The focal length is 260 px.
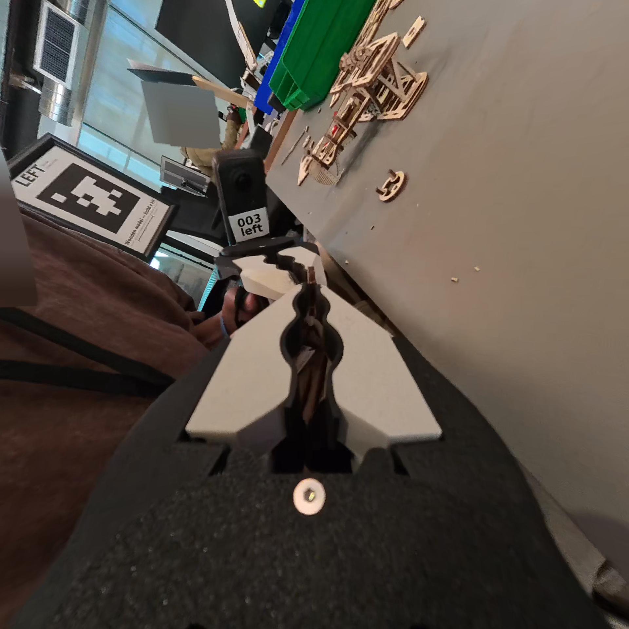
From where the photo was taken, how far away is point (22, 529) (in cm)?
14.3

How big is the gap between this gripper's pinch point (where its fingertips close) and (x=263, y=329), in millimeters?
59

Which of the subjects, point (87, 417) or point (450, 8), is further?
point (450, 8)

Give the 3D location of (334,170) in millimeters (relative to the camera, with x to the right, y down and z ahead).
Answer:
(25, -177, 325)

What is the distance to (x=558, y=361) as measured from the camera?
0.091 metres

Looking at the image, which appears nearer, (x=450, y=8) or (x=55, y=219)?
(x=450, y=8)

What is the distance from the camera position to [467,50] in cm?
19.9

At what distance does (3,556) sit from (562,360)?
0.889 feet

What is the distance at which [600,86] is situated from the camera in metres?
0.112

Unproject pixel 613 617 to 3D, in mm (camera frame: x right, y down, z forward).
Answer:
(75, 76, 66)

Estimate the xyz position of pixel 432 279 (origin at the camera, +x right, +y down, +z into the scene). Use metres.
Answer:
(0.067, -0.020, 0.149)

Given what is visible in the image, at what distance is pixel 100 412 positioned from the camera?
8.12 inches

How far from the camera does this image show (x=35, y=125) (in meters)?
3.645

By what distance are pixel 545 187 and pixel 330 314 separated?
0.111 m

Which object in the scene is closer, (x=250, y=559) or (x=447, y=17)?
(x=250, y=559)

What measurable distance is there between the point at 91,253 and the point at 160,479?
0.346m

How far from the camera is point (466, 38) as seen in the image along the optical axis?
0.677ft

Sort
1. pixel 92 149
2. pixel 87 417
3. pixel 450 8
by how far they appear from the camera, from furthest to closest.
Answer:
pixel 92 149, pixel 450 8, pixel 87 417

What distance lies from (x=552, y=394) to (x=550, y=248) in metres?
0.058

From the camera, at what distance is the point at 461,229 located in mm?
145

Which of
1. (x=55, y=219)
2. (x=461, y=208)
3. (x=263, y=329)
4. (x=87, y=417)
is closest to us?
(x=263, y=329)

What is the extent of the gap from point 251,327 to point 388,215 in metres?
0.160

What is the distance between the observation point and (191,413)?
0.227 feet

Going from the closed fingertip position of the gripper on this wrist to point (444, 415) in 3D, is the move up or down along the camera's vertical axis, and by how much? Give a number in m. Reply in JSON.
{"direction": "down", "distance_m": 0.041}

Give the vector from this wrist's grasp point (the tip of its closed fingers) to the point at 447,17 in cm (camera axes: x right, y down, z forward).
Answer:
(12.4, -26.0, 9.2)

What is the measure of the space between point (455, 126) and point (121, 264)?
0.375 meters

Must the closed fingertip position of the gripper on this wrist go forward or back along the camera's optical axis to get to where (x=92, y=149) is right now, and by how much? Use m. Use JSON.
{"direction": "forward", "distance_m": 4.103}
